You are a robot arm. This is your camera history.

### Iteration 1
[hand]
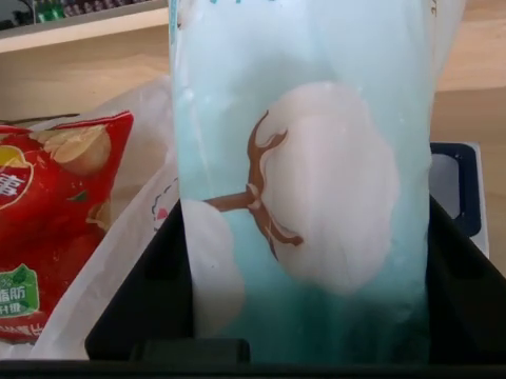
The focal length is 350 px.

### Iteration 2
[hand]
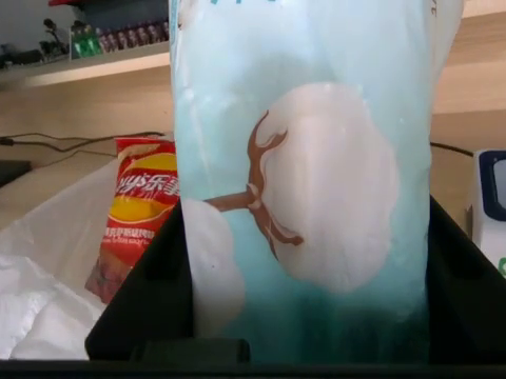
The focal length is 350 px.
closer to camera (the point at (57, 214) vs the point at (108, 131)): The point at (57, 214)
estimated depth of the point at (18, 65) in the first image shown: 655 mm
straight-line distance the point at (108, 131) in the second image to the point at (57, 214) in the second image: 486 mm
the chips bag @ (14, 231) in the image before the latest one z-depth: 270 mm
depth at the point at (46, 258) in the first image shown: 278 mm
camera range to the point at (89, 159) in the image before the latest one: 297 mm
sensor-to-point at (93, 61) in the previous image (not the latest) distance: 603 mm
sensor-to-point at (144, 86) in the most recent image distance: 673 mm
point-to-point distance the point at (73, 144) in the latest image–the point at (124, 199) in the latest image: 616 mm
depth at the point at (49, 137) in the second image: 853 mm
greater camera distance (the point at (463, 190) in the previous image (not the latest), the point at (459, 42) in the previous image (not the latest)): The point at (459, 42) in the previous image (not the latest)
